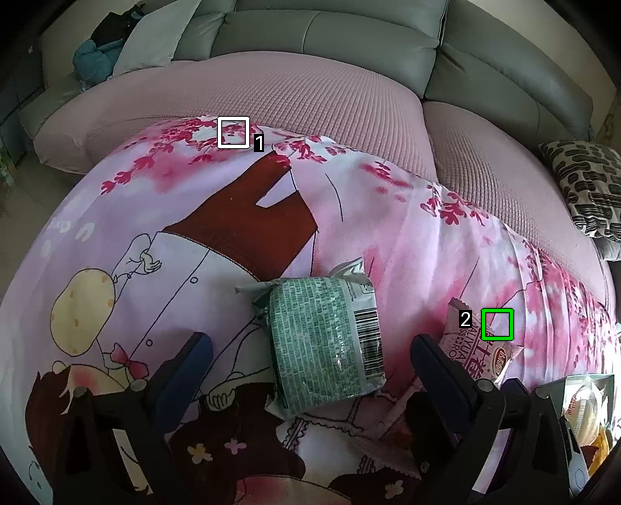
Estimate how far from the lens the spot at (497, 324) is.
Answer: 0.141 m
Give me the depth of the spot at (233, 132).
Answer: 0.214 m
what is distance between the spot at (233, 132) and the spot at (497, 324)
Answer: 0.305 m
